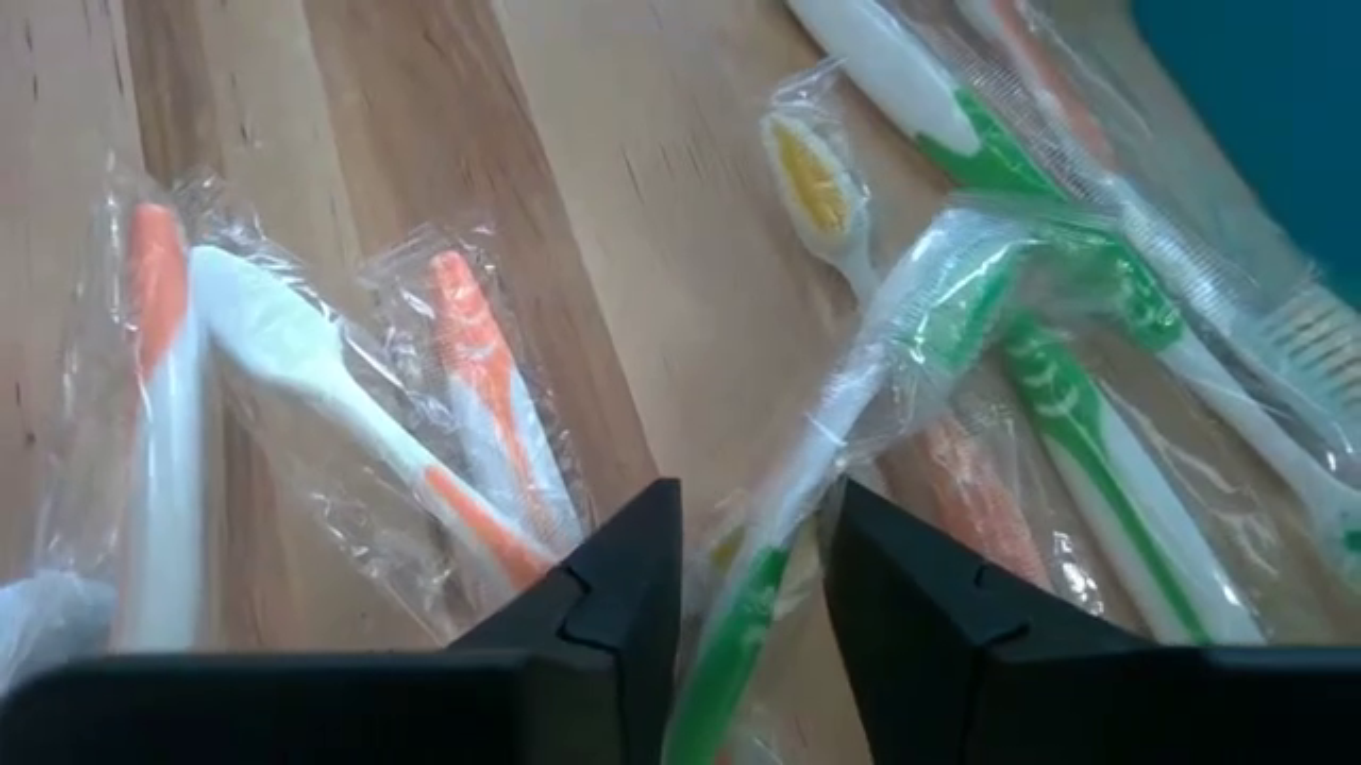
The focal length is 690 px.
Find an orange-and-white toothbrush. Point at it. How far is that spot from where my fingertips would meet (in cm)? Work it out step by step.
Where the fingertips would meet: at (761, 498), depth ≈ 10.9 cm
Orange-and-white toothbrush: at (502, 436), depth ≈ 12.6 cm
Forward = object depth - fingertip depth = 12.6 - 10.9 = 1.7 cm
Right of the fingertips ≈ -4.6 cm
Down from the fingertips ≈ -0.8 cm
Distance = √(forward² + right² + down²) = √(1.7² + (-4.6)² + (-0.8)²) = 5.0 cm
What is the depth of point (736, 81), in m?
0.150
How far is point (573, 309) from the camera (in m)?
0.137
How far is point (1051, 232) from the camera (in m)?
0.122
